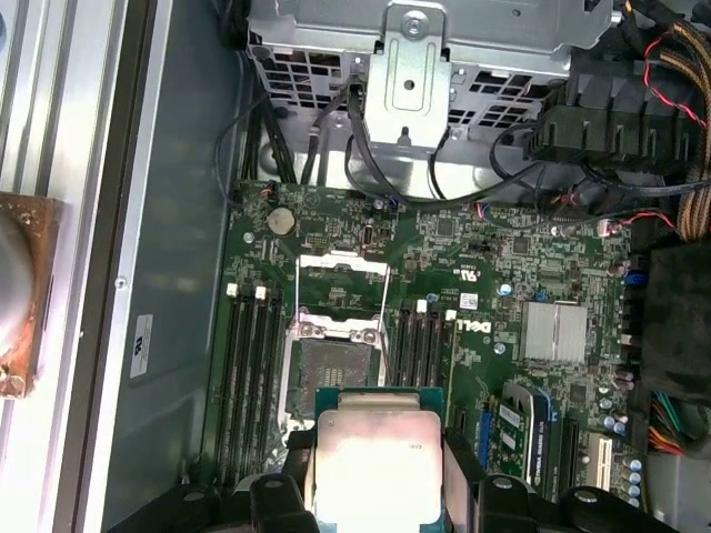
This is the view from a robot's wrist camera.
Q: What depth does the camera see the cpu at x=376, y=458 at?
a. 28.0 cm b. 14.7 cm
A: b
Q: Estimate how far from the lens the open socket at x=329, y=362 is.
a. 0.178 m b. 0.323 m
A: b
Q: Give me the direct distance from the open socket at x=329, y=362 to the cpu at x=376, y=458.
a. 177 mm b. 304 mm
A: a
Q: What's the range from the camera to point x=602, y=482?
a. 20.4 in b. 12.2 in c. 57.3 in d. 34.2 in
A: b
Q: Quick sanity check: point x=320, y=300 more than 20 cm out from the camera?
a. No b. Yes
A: b
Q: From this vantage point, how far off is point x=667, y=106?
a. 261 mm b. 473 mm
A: a
